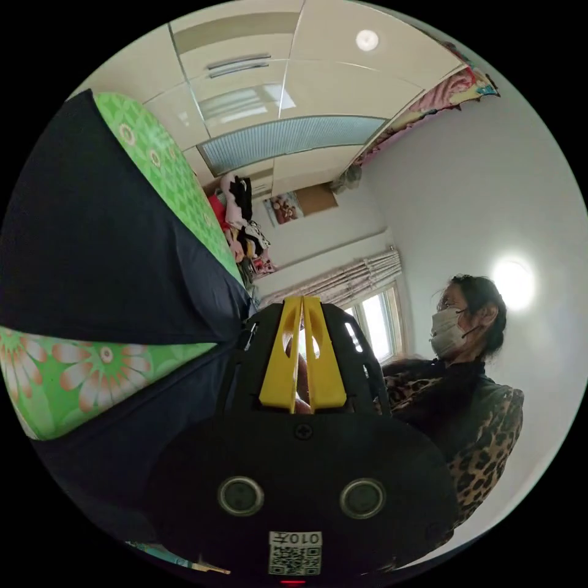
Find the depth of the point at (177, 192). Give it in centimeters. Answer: Approximately 39 centimeters.
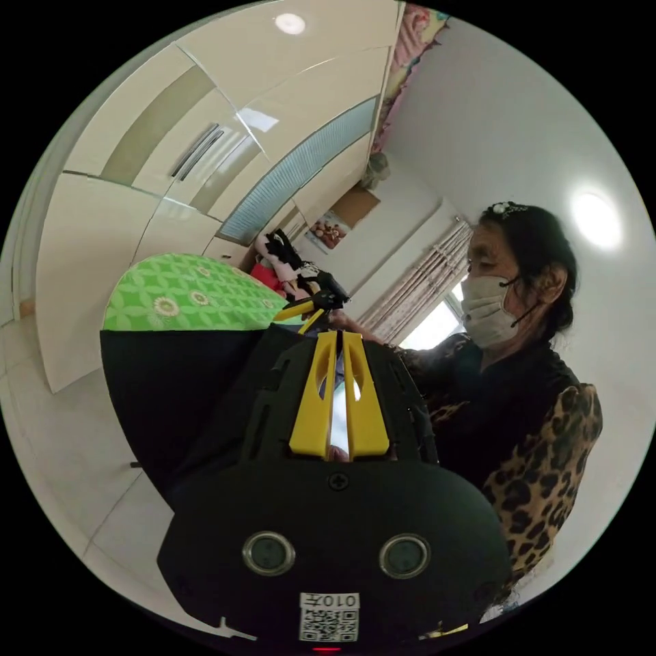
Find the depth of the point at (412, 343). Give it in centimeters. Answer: Approximately 300 centimeters.
